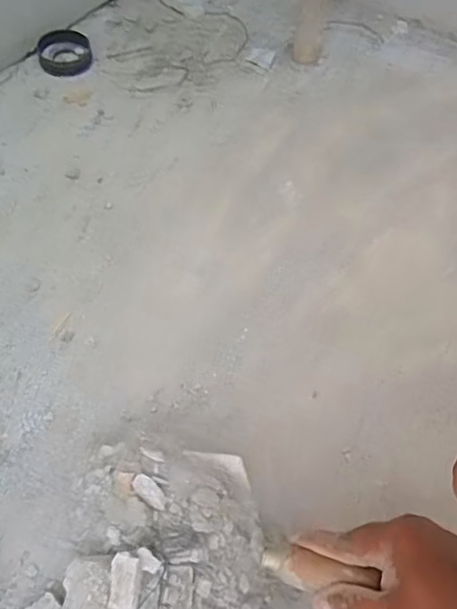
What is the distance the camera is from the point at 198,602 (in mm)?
433

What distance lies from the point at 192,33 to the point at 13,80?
324 mm

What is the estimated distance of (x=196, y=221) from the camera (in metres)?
0.712

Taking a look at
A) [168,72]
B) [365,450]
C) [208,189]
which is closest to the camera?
[365,450]

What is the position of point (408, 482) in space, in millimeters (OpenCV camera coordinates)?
(172, 169, 518)

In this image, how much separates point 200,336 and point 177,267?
4.02 inches

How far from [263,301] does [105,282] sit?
0.187 m

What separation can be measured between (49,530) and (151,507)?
123mm

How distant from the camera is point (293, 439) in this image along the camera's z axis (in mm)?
542

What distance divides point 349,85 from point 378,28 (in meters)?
0.187

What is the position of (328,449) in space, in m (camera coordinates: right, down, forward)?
(0.099, 0.142, 0.536)

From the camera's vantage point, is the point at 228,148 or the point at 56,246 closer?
the point at 56,246

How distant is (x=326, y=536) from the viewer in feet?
1.315

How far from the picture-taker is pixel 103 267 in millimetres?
656

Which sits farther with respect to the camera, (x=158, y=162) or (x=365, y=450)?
(x=158, y=162)

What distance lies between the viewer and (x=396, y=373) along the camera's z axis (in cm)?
59.1

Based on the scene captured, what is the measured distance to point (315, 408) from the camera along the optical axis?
56.2cm

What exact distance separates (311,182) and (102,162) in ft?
0.959

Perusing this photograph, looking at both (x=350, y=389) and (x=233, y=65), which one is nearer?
(x=350, y=389)

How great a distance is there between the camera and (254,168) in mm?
777

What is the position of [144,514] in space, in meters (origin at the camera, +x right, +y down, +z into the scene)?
(-0.064, 0.160, 0.421)

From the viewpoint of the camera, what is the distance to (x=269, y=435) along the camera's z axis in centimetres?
54.5

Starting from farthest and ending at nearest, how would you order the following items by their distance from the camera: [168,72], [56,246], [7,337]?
[168,72] > [56,246] > [7,337]
